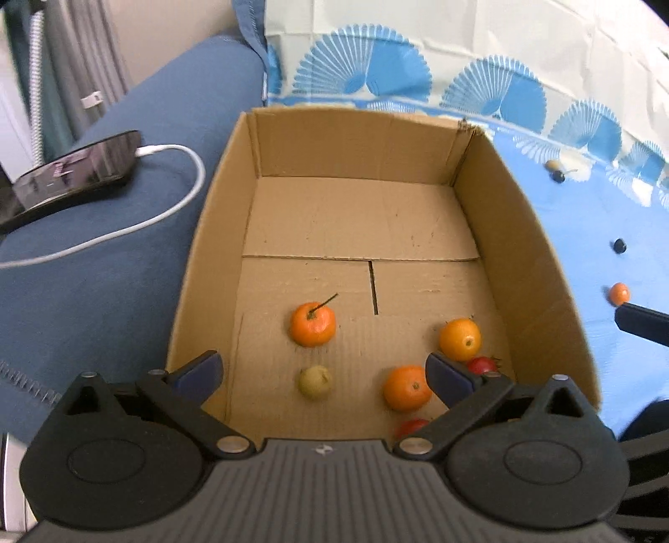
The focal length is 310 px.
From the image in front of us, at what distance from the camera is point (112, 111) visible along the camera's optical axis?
0.273 m

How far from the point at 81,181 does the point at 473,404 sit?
280mm

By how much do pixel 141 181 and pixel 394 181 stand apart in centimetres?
30.6

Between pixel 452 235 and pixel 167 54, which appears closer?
pixel 452 235

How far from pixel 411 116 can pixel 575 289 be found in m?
0.330

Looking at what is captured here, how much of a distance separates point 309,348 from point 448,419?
207 millimetres

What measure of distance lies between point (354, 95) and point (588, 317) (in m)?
0.562

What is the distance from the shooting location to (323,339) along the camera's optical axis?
257mm

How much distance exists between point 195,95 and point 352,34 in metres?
0.334

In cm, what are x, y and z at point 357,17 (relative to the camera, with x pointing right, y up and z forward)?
(5.6, 47.9, 41.6)

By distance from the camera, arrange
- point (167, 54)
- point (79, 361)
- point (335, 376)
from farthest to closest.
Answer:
point (167, 54) > point (335, 376) > point (79, 361)

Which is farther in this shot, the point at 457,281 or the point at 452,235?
the point at 452,235

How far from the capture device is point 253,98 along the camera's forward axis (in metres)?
0.429

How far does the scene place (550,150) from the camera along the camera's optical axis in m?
0.517

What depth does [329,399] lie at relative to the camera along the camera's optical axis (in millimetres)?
246

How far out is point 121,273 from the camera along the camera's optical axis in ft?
0.601

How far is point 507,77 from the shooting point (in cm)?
46.3

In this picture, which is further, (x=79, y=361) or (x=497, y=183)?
(x=497, y=183)

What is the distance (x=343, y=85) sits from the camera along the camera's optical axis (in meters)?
0.520

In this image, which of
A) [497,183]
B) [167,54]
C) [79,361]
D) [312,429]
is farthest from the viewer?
[167,54]

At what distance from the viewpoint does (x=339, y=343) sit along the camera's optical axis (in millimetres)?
274

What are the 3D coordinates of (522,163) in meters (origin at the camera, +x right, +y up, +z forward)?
(0.377, 0.222, 0.483)

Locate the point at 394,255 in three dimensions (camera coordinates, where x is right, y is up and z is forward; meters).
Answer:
(0.073, 0.026, 0.330)
